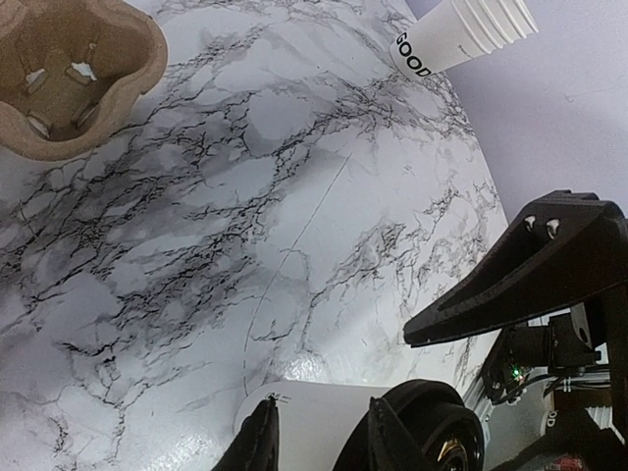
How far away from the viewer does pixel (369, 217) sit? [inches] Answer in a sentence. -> In this image, the depth of pixel (369, 217) is roughly 11.1 inches.
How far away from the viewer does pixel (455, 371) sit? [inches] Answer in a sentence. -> In this image, the depth of pixel (455, 371) is roughly 12.9 inches.
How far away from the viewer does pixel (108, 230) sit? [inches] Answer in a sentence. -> In this image, the depth of pixel (108, 230) is roughly 6.0 inches.
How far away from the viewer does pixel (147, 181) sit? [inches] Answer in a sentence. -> In this image, the depth of pixel (147, 181) is roughly 6.7 inches.
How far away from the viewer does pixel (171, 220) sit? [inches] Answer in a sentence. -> In this image, the depth of pixel (171, 220) is roughly 6.9 inches.
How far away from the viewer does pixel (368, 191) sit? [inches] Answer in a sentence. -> In this image, the depth of pixel (368, 191) is roughly 11.3 inches.
